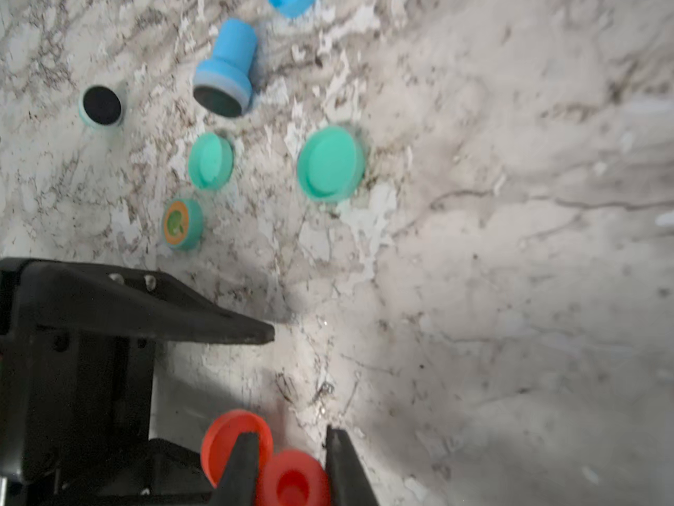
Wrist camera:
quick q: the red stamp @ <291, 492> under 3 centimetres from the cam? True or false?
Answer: False.
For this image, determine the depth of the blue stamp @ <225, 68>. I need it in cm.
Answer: 14.5 centimetres.
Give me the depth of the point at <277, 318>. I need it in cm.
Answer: 14.8 centimetres.
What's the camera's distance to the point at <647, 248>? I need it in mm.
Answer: 97 millimetres.
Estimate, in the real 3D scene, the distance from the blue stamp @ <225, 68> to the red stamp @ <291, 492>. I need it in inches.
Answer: 5.7 inches.
